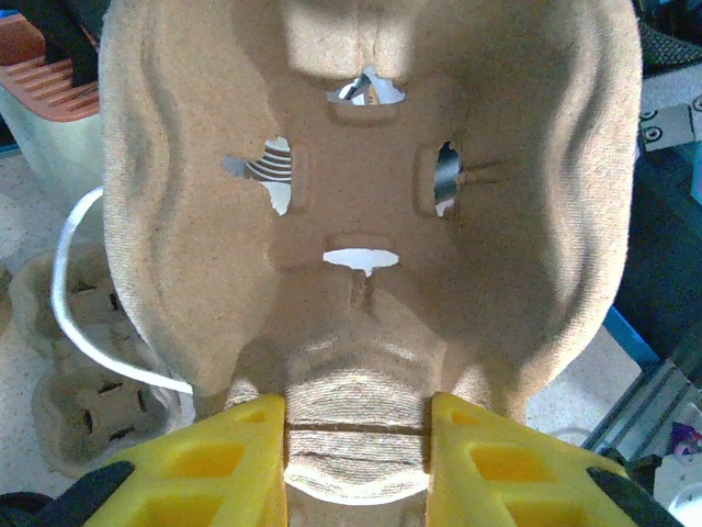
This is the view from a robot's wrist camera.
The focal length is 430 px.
depth to the spot at (268, 211) = 120 mm
further back: the spot at (34, 120) or the spot at (250, 432) = the spot at (34, 120)
the spot at (353, 392) depth from viewpoint = 85 mm
depth to the spot at (427, 435) = 86 mm
distance from the spot at (190, 332) to the spot at (547, 122) = 84 mm
camera range to the spot at (190, 332) = 88 mm
sensor-to-spot at (547, 122) distance = 84 mm
3D distance between the spot at (427, 435) and the spot at (353, 392) = 17 mm
